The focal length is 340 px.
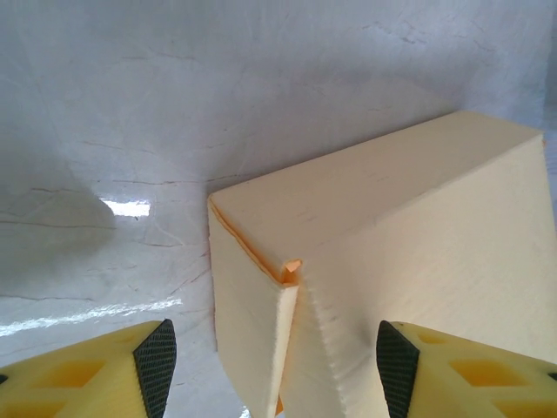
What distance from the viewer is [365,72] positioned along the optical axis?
0.407ft

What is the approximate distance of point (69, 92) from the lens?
0.238ft

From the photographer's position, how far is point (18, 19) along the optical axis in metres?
0.062

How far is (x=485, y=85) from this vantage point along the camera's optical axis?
0.186 metres

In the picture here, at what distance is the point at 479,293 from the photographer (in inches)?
5.12

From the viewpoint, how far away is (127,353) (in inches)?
2.74

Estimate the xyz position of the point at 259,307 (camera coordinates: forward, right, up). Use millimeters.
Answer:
(98, -4, -28)

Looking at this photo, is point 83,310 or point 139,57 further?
point 83,310

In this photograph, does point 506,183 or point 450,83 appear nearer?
point 506,183

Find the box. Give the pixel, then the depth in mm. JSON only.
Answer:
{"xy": [392, 219], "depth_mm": 98}

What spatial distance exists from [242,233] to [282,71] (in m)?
0.050

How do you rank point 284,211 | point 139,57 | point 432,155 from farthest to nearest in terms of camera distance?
point 432,155, point 284,211, point 139,57

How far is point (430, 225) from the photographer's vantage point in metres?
0.107

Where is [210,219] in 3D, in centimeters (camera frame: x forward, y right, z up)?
(11.1, -2.1, -0.3)

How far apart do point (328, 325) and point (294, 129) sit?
0.214 ft

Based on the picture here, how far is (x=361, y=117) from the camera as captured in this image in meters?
0.136

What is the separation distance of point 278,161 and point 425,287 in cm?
6.4

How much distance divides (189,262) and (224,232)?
2.8cm
